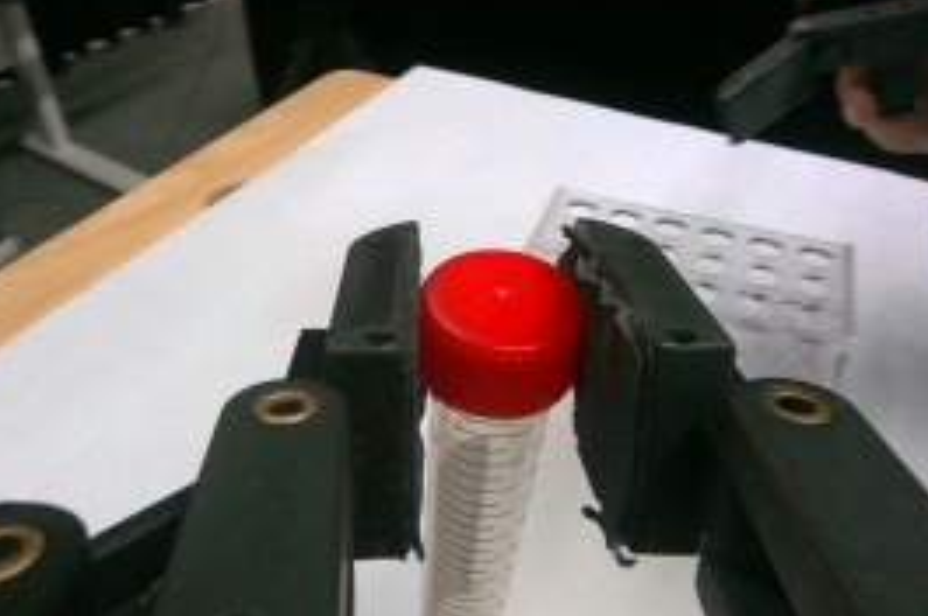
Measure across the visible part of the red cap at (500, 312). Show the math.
Real span: about 2.1 cm
Edge pixels: (500, 253), (500, 418)
Span in pixels = 418 - 253 = 165 px
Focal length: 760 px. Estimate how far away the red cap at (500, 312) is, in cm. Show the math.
Distance = focal length * real span / span in pixels = 760 * 2.1 / 165 = 9.7 cm
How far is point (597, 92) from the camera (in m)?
1.294
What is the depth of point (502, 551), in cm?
11.4
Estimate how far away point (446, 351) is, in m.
0.090
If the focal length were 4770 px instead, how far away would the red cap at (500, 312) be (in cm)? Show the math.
Distance = focal length * real span / span in pixels = 4770 * 2.1 / 165 = 60.7 cm
